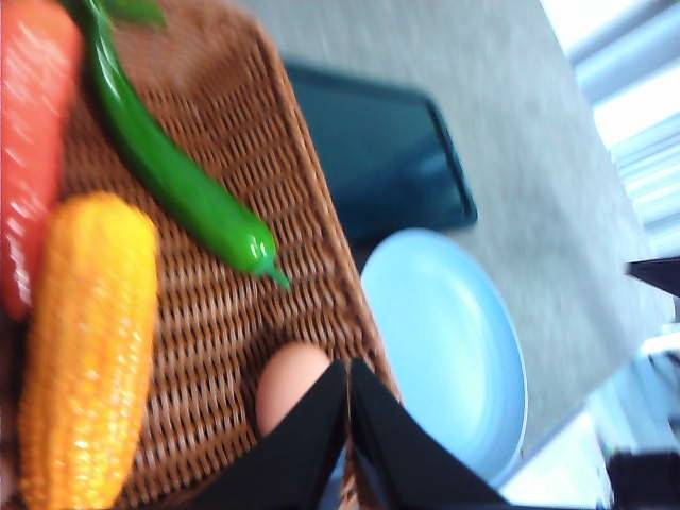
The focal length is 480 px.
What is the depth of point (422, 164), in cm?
48.1
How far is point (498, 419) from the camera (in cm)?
42.2
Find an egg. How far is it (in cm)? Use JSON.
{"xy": [295, 366], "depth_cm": 25.8}
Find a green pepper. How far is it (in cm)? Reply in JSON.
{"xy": [194, 199], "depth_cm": 26.1}
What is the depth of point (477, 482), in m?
0.072
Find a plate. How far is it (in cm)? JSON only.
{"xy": [442, 318], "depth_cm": 42.6}
